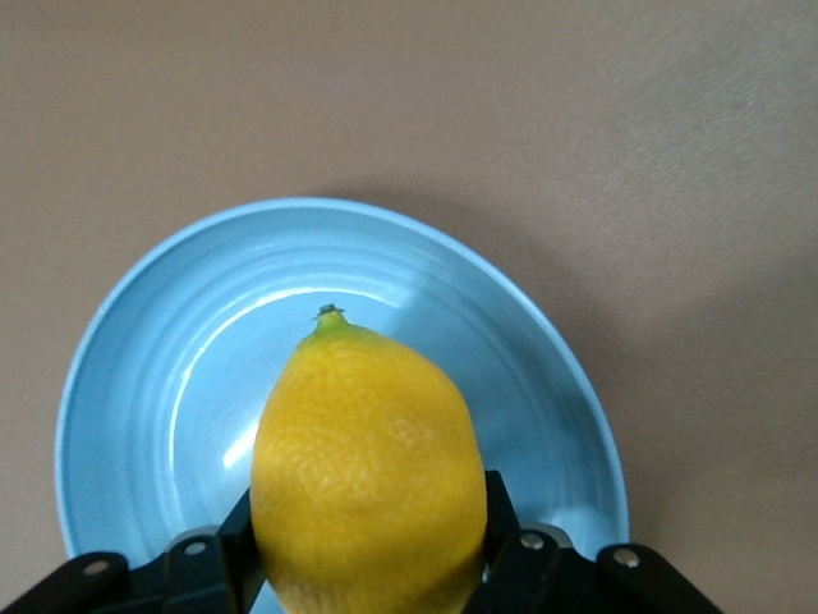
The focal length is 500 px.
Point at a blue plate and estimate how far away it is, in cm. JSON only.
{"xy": [183, 352], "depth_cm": 17.6}
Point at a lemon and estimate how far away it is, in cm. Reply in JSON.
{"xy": [367, 485], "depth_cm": 10.6}
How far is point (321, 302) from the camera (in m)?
0.166
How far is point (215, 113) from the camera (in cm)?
18.0
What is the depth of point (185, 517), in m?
0.187
